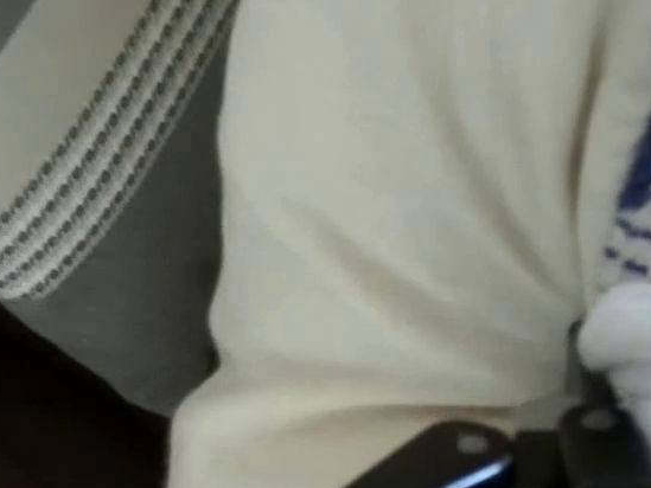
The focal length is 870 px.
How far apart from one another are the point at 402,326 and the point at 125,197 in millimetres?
127

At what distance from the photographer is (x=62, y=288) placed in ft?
0.884

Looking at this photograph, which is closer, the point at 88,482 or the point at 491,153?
the point at 491,153

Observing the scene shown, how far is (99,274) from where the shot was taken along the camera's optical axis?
0.272 m

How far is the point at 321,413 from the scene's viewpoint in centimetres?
17.4

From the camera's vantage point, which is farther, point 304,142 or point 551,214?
point 304,142

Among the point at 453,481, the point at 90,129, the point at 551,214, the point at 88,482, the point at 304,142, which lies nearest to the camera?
the point at 453,481

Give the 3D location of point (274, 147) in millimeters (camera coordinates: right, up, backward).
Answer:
(-9, 18, -169)

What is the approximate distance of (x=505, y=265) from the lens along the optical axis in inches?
5.91

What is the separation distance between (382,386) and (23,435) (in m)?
0.297

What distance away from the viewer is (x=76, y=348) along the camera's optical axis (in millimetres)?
288

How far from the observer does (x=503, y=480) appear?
113mm

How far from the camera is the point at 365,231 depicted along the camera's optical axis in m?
0.162

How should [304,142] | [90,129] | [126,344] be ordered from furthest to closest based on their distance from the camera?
[126,344] > [90,129] > [304,142]

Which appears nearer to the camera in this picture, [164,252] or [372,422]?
[372,422]

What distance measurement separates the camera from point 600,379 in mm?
132

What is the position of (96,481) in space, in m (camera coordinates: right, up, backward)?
(-0.108, -0.115, -0.438)

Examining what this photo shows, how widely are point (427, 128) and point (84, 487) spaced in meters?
0.334

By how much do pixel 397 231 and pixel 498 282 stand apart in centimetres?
2.1

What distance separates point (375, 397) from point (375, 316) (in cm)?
1.7

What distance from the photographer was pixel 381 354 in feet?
0.546

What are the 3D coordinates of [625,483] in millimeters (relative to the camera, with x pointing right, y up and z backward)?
(35, -29, -98)

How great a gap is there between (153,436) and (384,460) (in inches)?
16.00
